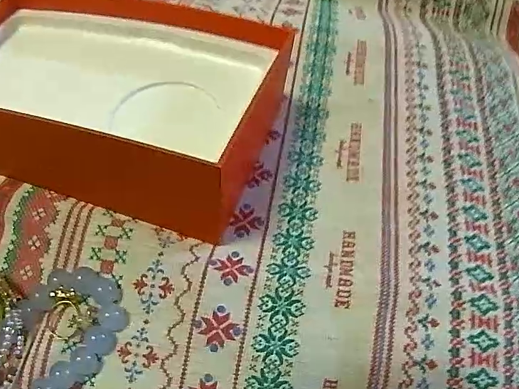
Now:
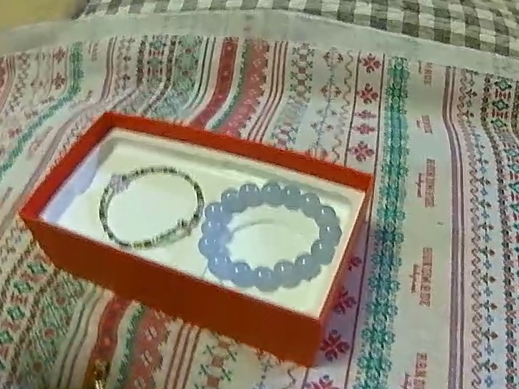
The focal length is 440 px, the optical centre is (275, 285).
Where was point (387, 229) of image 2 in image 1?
[311, 105]
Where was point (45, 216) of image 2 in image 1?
out of view
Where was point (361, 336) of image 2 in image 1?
[278, 211]
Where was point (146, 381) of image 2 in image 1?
[33, 268]
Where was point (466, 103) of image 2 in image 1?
out of view
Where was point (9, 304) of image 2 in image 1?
out of view
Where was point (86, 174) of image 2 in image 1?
out of view
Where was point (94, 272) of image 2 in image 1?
out of view
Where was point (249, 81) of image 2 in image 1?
out of view
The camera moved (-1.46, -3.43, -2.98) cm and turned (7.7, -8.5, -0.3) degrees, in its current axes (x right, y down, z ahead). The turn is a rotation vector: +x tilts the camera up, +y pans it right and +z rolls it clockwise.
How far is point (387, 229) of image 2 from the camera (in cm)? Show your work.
Match in image 1: (311, 105)
Lens distortion: too large to triangulate
Estimated depth ≈ 26.7 cm
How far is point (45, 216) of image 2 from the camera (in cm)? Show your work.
Match in image 1: out of view, so can't triangulate
Estimated depth ≈ 22.8 cm
